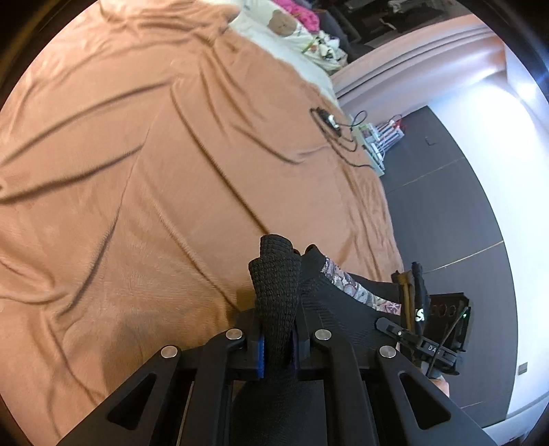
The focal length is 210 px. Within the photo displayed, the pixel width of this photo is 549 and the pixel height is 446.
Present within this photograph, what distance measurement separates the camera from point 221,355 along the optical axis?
6.5 cm

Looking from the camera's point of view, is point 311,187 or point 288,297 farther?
point 311,187

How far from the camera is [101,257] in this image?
0.10 m

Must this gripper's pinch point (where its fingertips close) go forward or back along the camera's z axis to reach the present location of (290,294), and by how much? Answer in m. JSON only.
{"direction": "back", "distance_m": 0.037}

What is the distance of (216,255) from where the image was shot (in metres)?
0.18

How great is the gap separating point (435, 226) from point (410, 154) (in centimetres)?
62.3

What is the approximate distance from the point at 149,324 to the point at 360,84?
63.14 inches

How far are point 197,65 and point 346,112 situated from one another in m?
1.44

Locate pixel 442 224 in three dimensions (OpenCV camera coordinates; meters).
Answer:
(1.149, -0.092, 1.134)

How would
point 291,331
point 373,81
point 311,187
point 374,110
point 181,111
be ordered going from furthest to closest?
point 374,110
point 373,81
point 311,187
point 181,111
point 291,331

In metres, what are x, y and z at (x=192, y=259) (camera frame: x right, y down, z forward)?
(-0.066, 0.017, 0.157)

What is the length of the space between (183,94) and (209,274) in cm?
22.8

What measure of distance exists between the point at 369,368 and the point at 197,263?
5.49 inches

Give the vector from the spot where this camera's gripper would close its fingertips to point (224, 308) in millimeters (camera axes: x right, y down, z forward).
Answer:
(-42, 23, 32)

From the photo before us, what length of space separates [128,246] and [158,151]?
0.317ft

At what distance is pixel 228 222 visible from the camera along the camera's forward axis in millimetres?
198

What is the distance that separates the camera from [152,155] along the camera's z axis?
0.522ft

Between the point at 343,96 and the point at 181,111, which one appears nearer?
the point at 181,111

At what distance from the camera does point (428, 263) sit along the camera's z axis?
1172 mm

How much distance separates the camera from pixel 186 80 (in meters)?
0.21

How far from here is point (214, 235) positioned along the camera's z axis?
0.596 feet

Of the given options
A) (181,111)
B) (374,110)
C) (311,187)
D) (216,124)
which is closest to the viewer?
(181,111)

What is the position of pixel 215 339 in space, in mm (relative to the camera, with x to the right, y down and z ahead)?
(-24, 40, 74)

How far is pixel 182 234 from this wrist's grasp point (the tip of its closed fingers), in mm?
88

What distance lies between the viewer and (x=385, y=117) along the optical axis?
131.5cm

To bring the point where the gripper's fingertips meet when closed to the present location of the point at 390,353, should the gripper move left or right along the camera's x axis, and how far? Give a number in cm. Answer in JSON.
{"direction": "right", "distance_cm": 4.2}

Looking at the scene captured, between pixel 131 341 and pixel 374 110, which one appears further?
pixel 374 110
